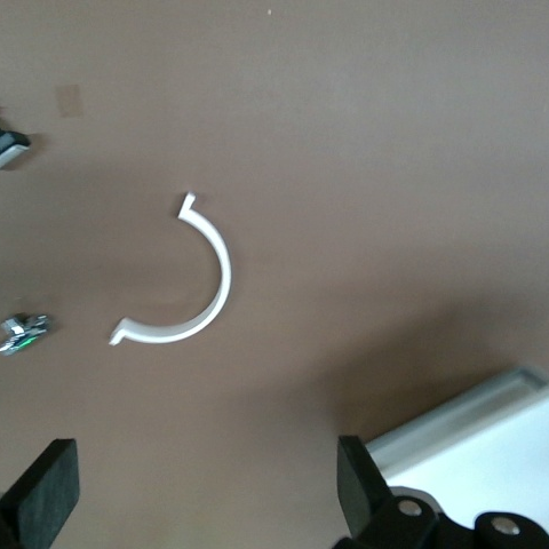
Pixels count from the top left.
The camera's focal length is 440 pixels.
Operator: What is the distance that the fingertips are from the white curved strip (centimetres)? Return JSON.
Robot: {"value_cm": 36.9}
